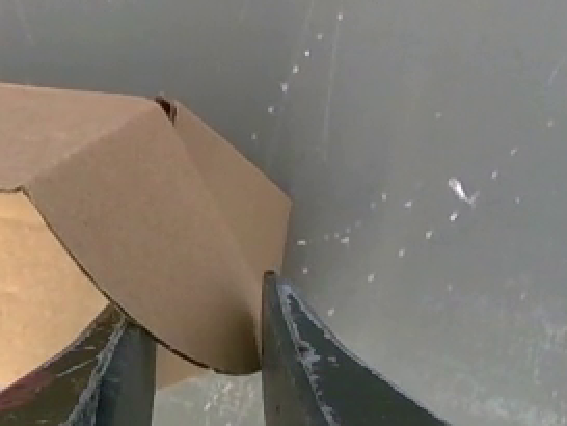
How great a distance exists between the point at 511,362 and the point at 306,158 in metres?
0.113

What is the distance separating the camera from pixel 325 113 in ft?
1.108

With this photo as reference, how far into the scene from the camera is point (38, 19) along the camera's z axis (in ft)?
1.179

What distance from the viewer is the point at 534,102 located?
0.327 metres

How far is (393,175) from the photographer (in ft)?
1.089

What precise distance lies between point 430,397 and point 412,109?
114 millimetres

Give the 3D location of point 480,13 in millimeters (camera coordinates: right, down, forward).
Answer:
(80, -81, 333)

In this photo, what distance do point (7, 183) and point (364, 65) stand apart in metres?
0.225

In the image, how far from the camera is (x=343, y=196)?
33.4 centimetres

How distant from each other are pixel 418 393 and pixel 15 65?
224 mm

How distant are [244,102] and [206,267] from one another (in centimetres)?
18.7

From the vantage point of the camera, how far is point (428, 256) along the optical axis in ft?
1.074

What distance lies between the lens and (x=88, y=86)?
0.353m

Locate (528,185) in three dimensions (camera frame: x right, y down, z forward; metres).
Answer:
(0.095, -0.011, 0.324)

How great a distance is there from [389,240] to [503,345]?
0.194ft

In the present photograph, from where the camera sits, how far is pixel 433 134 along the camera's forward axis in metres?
0.331

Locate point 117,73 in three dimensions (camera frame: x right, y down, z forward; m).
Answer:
(-0.073, -0.061, 0.352)

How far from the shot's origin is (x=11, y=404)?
0.089 metres
